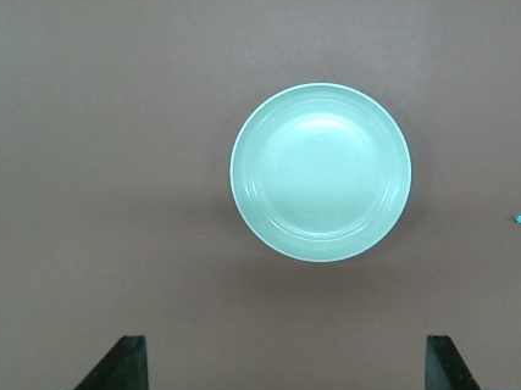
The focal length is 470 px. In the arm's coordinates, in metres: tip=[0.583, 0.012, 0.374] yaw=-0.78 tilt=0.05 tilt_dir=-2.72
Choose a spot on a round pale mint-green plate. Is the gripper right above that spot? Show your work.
Round pale mint-green plate: at (320, 168)
Spot straight below the gripper: (315, 176)
Error right in the picture ≈ 0.006 m
Error up in the picture ≈ 0.008 m
Picture right, in the arm's axes = (cos(yaw), sin(yaw)) = (cos(-0.78), sin(-0.78)) = (0.711, -0.703)
Picture up, in the arm's axes = (-sin(yaw), cos(yaw)) = (0.703, 0.711)
Move = error right × picture right + error up × picture up = 0.006 × (0.711, -0.703) + 0.008 × (0.703, 0.711) = (0.010, 0.001) m
New position = tip + move = (0.583, 0.012) + (0.010, 0.001) = (0.593, 0.013) m
Length of the move = √(0.010² + 0.001²) = 0.010 m
Lined up (within 0.02 m)? 0.010 < 0.02, so yes
